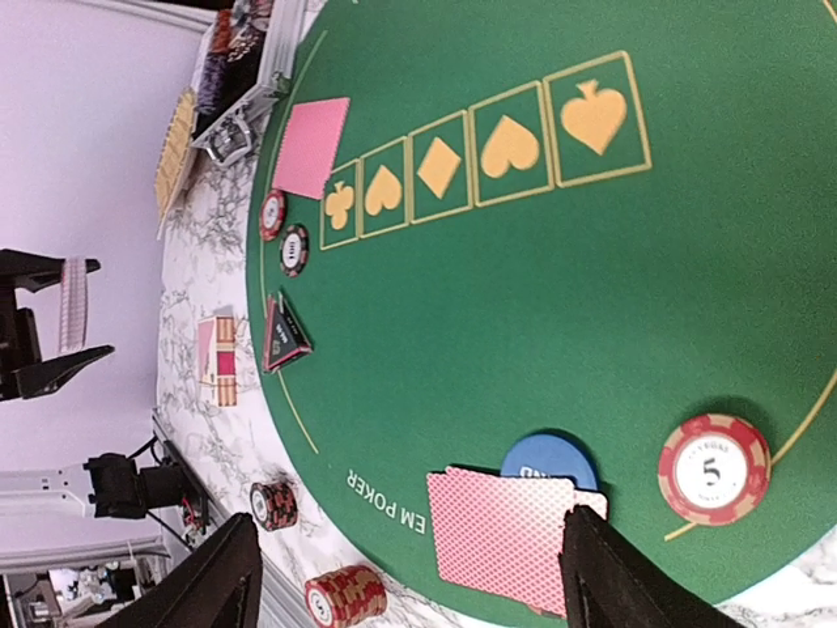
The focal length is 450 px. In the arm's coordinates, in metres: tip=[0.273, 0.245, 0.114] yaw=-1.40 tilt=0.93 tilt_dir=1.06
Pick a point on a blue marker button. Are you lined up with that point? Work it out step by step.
Blue marker button: at (549, 461)
Where the gripper would land if it went straight down: (594, 450)
Error right in the picture ≈ -0.020 m
Error up in the picture ≈ -0.006 m
Picture right, in the arm's axes = (cos(yaw), sin(yaw)) = (cos(-1.40), sin(-1.40)) = (0.170, -0.985)
Picture up, in the arm's axes = (-sin(yaw), cos(yaw)) = (0.985, 0.170)
Move = error right * picture right + error up * picture up = -0.020 * (0.170, -0.985) + (-0.006) * (0.985, 0.170) = (-0.009, 0.019) m
Goal = tip + move = (0.273, 0.245) + (-0.009, 0.019) = (0.264, 0.264) m
Length of the move = sqrt((-0.009)^2 + 0.019^2) = 0.021 m
Lined up (within 0.02 m)? 0.021 >= 0.02, so no
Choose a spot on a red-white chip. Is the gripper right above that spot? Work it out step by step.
Red-white chip: at (713, 469)
Where the gripper would land if it went straight down: (594, 450)
Error right in the picture ≈ 0.050 m
Error up in the picture ≈ -0.002 m
Picture right, in the arm's axes = (cos(yaw), sin(yaw)) = (cos(-1.40), sin(-1.40)) = (0.170, -0.985)
Picture up, in the arm's axes = (-sin(yaw), cos(yaw)) = (0.985, 0.170)
Move = error right * picture right + error up * picture up = 0.050 * (0.170, -0.985) + (-0.002) * (0.985, 0.170) = (0.007, -0.050) m
Goal = tip + move = (0.273, 0.245) + (0.007, -0.050) = (0.280, 0.195) m
Length of the move = sqrt(0.007^2 + (-0.050)^2) = 0.050 m
Lined up (within 0.02 m)? 0.050 >= 0.02, so no
